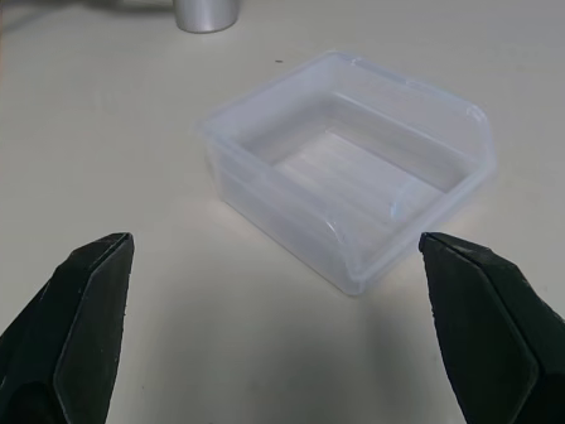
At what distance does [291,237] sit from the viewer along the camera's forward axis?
0.716ft

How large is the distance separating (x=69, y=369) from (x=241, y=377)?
0.337 feet

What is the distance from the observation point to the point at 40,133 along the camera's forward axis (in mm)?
293

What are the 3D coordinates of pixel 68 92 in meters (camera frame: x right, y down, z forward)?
(-0.147, -0.082, 0.331)

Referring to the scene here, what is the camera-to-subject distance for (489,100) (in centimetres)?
30.2

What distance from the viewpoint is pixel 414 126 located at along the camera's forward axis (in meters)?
0.267

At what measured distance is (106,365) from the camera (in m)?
0.097

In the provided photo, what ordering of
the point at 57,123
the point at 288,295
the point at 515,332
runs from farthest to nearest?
the point at 57,123 → the point at 288,295 → the point at 515,332

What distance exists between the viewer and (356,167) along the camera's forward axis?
0.266 m

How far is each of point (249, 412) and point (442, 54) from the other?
0.911 feet

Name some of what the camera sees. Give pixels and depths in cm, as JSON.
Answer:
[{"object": "box", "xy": [351, 165], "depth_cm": 26.7}]

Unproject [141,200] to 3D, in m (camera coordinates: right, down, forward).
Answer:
(-0.071, -0.006, 0.247)

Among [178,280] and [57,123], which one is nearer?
[178,280]

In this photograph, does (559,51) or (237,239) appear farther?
(559,51)

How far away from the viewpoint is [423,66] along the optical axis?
33.6cm

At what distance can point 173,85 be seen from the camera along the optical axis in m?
0.334

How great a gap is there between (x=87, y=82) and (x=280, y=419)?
0.901 ft

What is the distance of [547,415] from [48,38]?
433 mm
